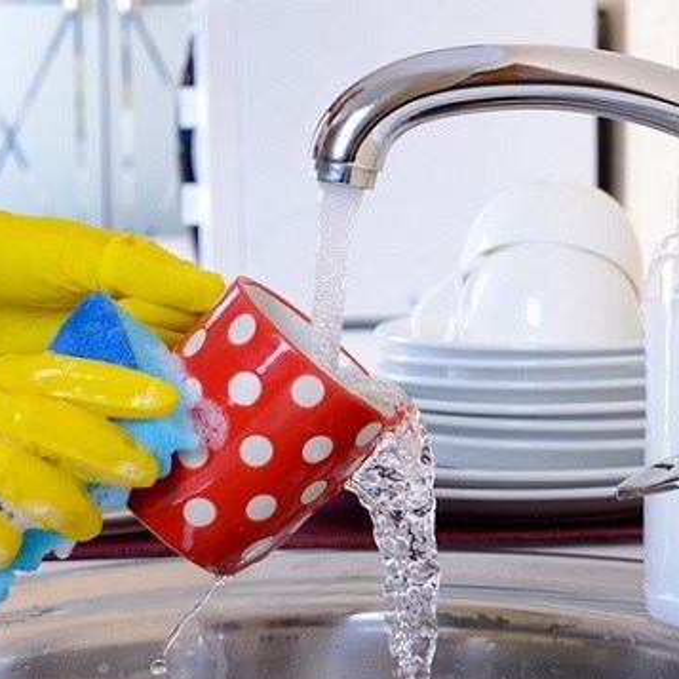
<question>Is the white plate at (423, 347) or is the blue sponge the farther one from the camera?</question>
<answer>the white plate</answer>
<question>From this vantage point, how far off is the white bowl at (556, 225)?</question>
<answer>1.84 meters</answer>
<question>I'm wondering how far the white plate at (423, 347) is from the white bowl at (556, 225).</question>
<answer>0.20 meters</answer>
